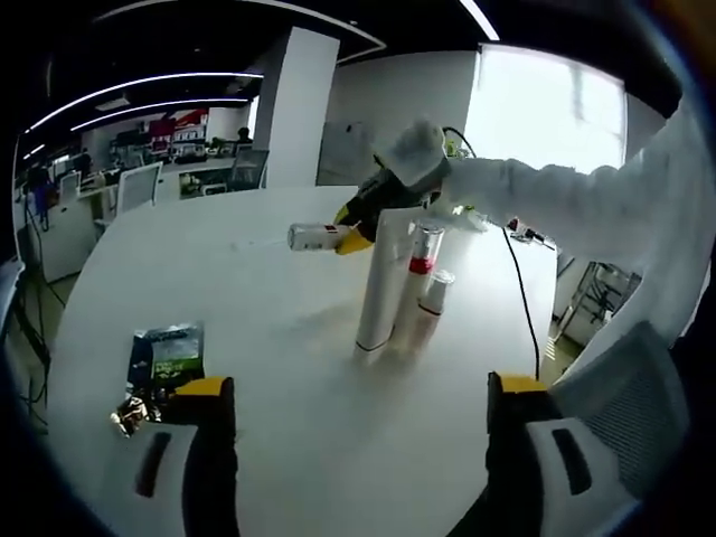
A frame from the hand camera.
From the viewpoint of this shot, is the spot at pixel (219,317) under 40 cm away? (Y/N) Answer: Y.
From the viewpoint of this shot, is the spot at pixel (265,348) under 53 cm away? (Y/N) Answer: Y.
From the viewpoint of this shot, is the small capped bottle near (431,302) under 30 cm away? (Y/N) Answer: Y.
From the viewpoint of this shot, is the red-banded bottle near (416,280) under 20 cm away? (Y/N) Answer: N.
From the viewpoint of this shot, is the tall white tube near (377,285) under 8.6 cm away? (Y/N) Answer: N.
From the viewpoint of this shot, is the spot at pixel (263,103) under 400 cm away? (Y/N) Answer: Y.
